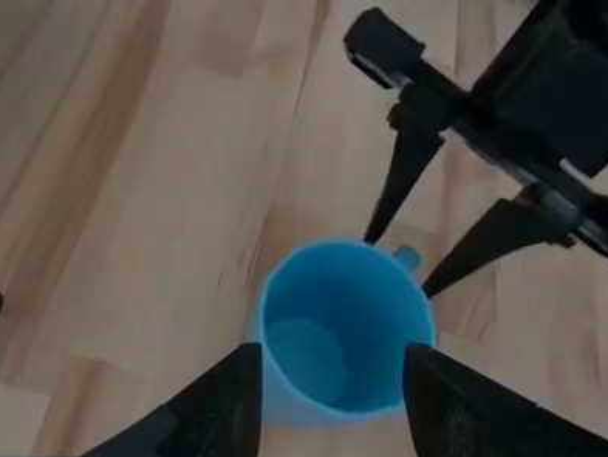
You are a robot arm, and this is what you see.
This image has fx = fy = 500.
> Are my fingertips within 100 millimetres of the blue mug near (342, 310)? Write 1 for yes and 0 for no.
0
